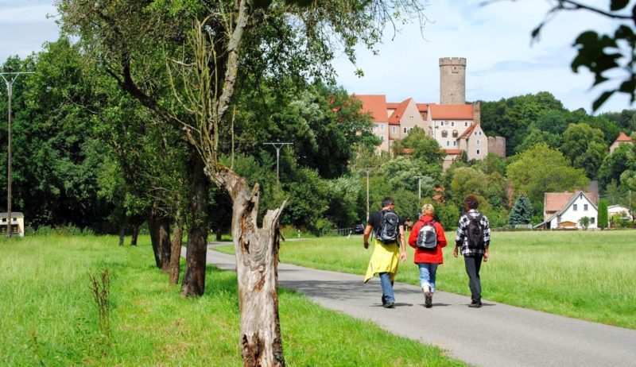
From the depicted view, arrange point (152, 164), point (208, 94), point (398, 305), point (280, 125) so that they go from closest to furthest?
point (208, 94), point (398, 305), point (152, 164), point (280, 125)

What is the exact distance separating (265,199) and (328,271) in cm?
3475

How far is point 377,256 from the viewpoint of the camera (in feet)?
47.1

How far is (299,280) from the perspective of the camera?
22.3 meters

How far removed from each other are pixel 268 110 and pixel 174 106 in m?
2.89

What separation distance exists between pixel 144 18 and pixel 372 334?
26.8 ft

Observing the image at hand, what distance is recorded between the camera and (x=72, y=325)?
10.7m

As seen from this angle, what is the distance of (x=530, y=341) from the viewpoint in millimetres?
10422

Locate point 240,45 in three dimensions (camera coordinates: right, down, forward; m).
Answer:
(-1.25, -2.23, 14.08)

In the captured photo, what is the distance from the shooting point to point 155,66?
15930mm

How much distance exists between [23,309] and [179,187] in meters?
3.99

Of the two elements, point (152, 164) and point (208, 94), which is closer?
point (208, 94)

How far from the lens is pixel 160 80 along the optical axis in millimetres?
16219

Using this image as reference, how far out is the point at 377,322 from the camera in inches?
482

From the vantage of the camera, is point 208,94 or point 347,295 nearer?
point 208,94

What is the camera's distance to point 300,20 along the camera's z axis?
16.2m

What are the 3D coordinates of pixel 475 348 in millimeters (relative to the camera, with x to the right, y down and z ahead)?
(1781, 1872, 9891)

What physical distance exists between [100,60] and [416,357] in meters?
9.82

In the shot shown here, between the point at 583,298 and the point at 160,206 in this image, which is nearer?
the point at 583,298

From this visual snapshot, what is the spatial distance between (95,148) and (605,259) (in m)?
24.5

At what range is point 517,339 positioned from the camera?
10.6m

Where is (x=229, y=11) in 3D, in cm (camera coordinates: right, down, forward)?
(-152, -296, 1499)

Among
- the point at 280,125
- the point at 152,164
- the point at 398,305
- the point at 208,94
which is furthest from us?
the point at 280,125
